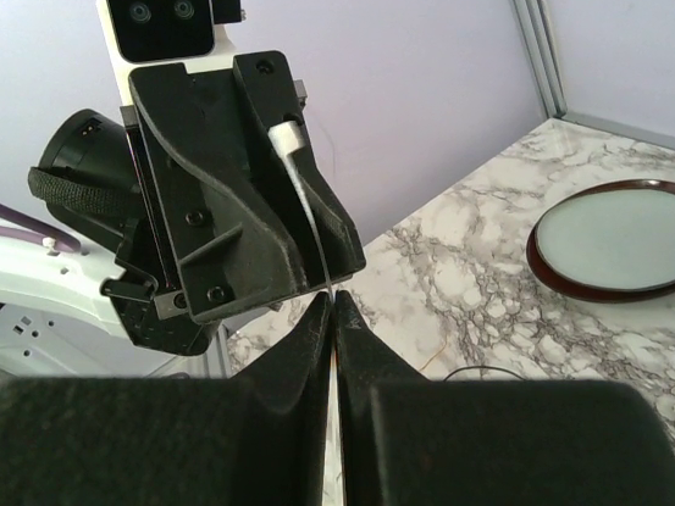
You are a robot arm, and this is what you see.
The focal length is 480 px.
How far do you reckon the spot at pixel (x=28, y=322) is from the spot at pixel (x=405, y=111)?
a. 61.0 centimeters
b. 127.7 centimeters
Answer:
a
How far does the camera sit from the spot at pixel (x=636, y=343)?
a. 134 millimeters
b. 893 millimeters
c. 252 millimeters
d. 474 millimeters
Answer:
d
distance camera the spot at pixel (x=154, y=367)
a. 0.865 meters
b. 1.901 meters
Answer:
a
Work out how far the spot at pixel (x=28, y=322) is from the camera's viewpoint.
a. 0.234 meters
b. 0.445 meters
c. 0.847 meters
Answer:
b
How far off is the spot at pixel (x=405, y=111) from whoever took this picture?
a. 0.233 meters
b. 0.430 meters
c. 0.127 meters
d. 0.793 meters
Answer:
d
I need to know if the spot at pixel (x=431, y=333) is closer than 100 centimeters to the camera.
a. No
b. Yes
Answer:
b
